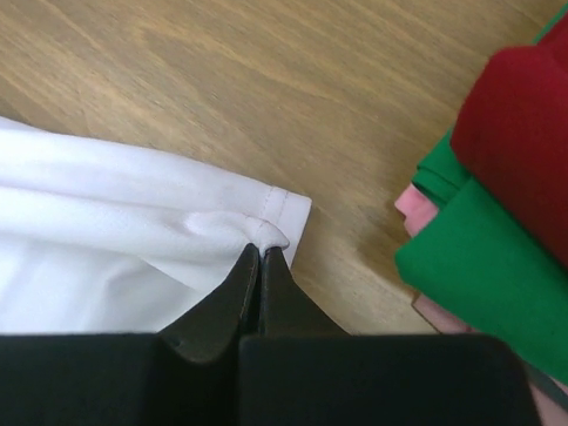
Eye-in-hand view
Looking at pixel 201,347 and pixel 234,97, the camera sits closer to pixel 201,347.
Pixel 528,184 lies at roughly 12 centimetres from the camera.
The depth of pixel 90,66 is 22 centimetres.
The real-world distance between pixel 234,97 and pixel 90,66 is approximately 7 centimetres.
